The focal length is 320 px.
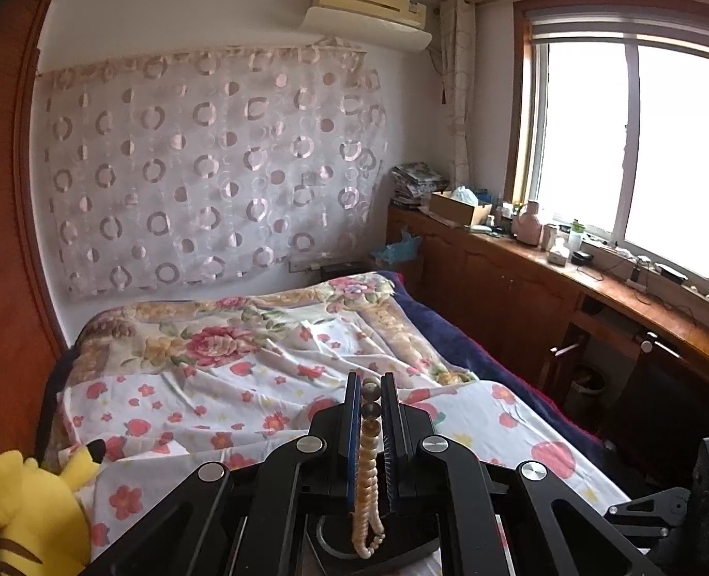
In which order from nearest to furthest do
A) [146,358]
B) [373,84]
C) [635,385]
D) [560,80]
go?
[635,385], [146,358], [560,80], [373,84]

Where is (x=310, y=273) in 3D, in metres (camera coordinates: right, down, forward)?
(-0.311, -0.105, 2.239)

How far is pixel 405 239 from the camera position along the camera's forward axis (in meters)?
2.07

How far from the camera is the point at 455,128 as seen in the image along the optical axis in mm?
1888

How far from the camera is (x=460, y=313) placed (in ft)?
5.91

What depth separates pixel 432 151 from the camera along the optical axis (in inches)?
87.42

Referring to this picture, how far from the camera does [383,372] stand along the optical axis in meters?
0.91

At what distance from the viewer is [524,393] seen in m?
0.83

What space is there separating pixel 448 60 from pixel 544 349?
1950 mm

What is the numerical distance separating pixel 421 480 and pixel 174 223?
6.567 feet

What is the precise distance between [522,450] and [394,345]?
2.297ft

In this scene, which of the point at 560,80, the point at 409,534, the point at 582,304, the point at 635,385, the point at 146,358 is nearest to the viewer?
the point at 409,534

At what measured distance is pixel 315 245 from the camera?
2157mm

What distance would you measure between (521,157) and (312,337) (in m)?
1.68

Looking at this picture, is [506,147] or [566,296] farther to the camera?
[506,147]

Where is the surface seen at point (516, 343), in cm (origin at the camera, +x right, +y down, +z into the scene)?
(82.1, 27.4, 144.7)

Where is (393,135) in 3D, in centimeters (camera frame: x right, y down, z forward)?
(26.8, -109.6, 208.1)

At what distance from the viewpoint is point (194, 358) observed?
93.9 centimetres

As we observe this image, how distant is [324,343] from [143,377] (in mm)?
631

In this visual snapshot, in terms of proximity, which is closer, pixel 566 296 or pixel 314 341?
pixel 314 341

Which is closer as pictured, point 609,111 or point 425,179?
point 609,111

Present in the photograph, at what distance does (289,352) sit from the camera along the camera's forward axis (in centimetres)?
101.1

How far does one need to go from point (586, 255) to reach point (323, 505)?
172.1 centimetres
